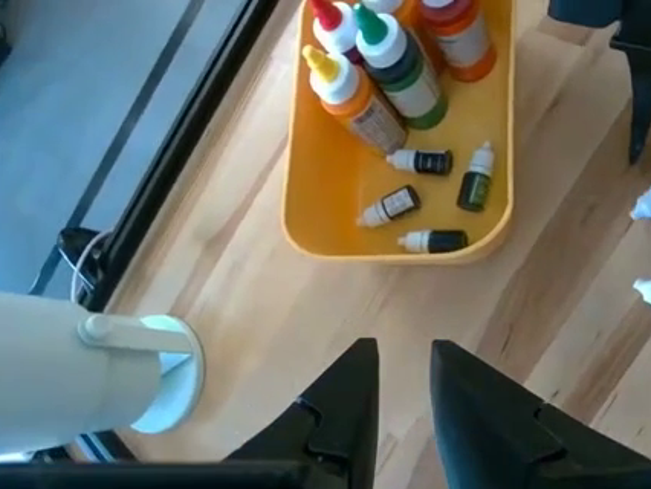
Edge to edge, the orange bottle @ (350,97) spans 1.2 in.
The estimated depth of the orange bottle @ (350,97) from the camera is 12.1 in.
